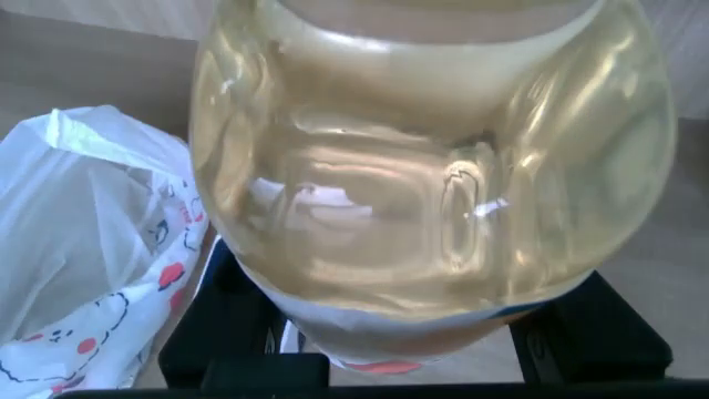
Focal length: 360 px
A straight line from the shopping bag at (90,255) to the point at (50,361) would be one hundred thirty-seven millimetres long.
The distance from the camera to the shopping bag at (90,255) is four hundred one millimetres.
Judging by eye, the point at (684,101) is four hundred seven millimetres from the camera.
Along the camera's viewing axis, the point at (62,120) is three hundred eleven millimetres out.
